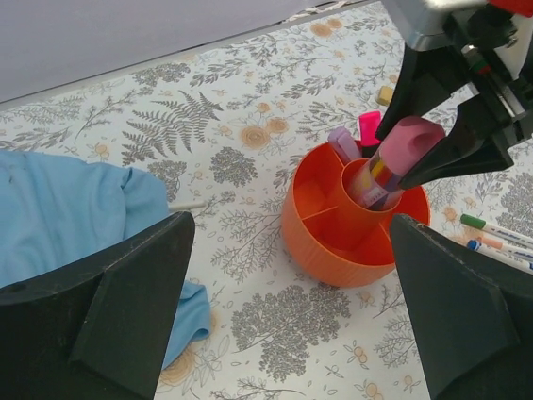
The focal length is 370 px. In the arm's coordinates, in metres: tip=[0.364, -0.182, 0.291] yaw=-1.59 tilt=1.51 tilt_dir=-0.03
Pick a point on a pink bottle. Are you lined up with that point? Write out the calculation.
Pink bottle: at (374, 188)
Where the gripper would land, going straight down: (234, 352)
Offset right in the picture ≈ 0.097 m
Offset up in the picture ≈ 0.111 m
Picture right, in the arm's axes = (cos(yaw), sin(yaw)) = (cos(-1.59), sin(-1.59)) = (-0.019, -1.000)
Picture up, in the arm's axes = (-sin(yaw), cos(yaw)) = (1.000, -0.019)
Move = offset right * picture right + offset up * picture up = 0.097 * (-0.019, -1.000) + 0.111 * (1.000, -0.019) = (0.109, -0.099) m
New position = tip + move = (0.364, -0.182) + (0.109, -0.099) = (0.473, -0.281) m
Distance to move = sqrt(0.109^2 + (-0.099)^2) = 0.147 m
Lined up (within 0.02 m)? 0.147 >= 0.02, so no
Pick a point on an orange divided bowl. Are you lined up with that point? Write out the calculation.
Orange divided bowl: at (338, 240)
Where the gripper would land, going straight down: (234, 352)
Offset right in the picture ≈ 0.095 m
Offset up in the picture ≈ 0.108 m
Picture right, in the arm's axes = (cos(yaw), sin(yaw)) = (cos(-1.59), sin(-1.59)) = (-0.019, -1.000)
Picture up, in the arm's axes = (-sin(yaw), cos(yaw)) = (1.000, -0.019)
Move = offset right * picture right + offset up * picture up = 0.095 * (-0.019, -1.000) + 0.108 * (1.000, -0.019) = (0.106, -0.097) m
New position = tip + move = (0.364, -0.182) + (0.106, -0.097) = (0.470, -0.279) m
Distance to move = sqrt(0.106^2 + (-0.097)^2) = 0.144 m
Lined up (within 0.02 m)? 0.144 >= 0.02, so no
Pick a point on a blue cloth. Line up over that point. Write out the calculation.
Blue cloth: at (68, 208)
Where the gripper would land, going straight down: (234, 352)
Offset right in the picture ≈ -0.188 m
Offset up in the picture ≈ 0.123 m
Picture right, in the arm's axes = (cos(yaw), sin(yaw)) = (cos(-1.59), sin(-1.59)) = (-0.019, -1.000)
Picture up, in the arm's axes = (-sin(yaw), cos(yaw)) = (1.000, -0.019)
Move = offset right * picture right + offset up * picture up = -0.188 * (-0.019, -1.000) + 0.123 * (1.000, -0.019) = (0.127, 0.186) m
New position = tip + move = (0.364, -0.182) + (0.127, 0.186) = (0.491, 0.004) m
Distance to move = sqrt(0.127^2 + 0.186^2) = 0.225 m
Lined up to begin with (within 0.02 m)? 0.225 >= 0.02, so no
